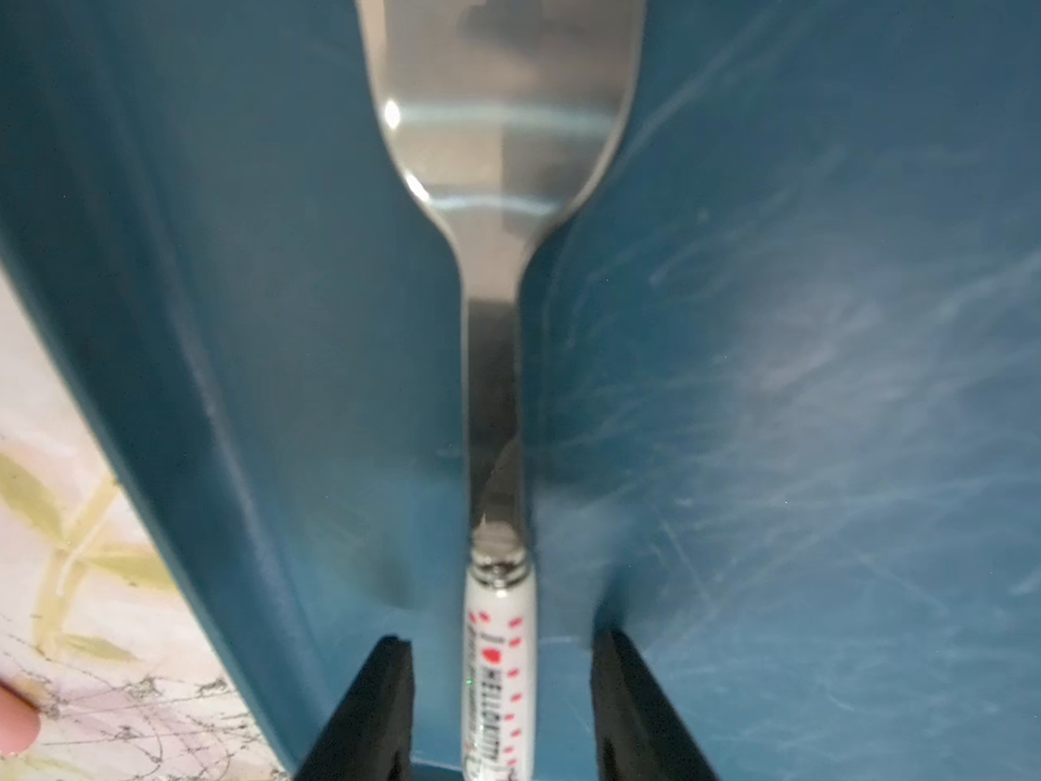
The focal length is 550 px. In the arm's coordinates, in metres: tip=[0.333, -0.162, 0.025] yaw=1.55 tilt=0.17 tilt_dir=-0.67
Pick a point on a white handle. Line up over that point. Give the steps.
White handle: at (499, 610)
Spot straight below the gripper: (505, 667)
Gap right in the picture ~ -0.001 m
Gap up in the picture ~ 0.019 m
Picture right, in the arm's axes = (cos(yaw), sin(yaw)) = (cos(1.55), sin(1.55)) = (0.021, 1.000)
Picture up, in the arm's axes = (-sin(yaw), cos(yaw)) = (-1.000, 0.021)
Move = gap right * picture right + gap up * picture up = -0.001 * (0.021, 1.000) + 0.019 * (-1.000, 0.021) = (-0.019, -0.001) m
New position = tip + move = (0.333, -0.162) + (-0.019, -0.001) = (0.314, -0.163) m
Distance to move = sqrt((-0.019)**2 + (-0.001)**2) = 0.019 m
Lined up to begin with (within 0.02 m)? 0.019 < 0.02, so yes
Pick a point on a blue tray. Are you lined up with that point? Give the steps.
Blue tray: at (910, 299)
Spot straight below the gripper: (505, 667)
Gap right in the picture ~ 0.041 m
Gap up in the picture ~ 0.069 m
Picture right, in the arm's axes = (cos(yaw), sin(yaw)) = (cos(1.55), sin(1.55)) = (0.021, 1.000)
Picture up, in the arm's axes = (-sin(yaw), cos(yaw)) = (-1.000, 0.021)
Move = gap right * picture right + gap up * picture up = 0.041 * (0.021, 1.000) + 0.069 * (-1.000, 0.021) = (-0.068, 0.042) m
New position = tip + move = (0.333, -0.162) + (-0.068, 0.042) = (0.265, -0.120) m
Distance to move = sqrt((-0.068)**2 + 0.042**2) = 0.080 m
Lined up (within 0.02 m)? 0.080 >= 0.02, so no
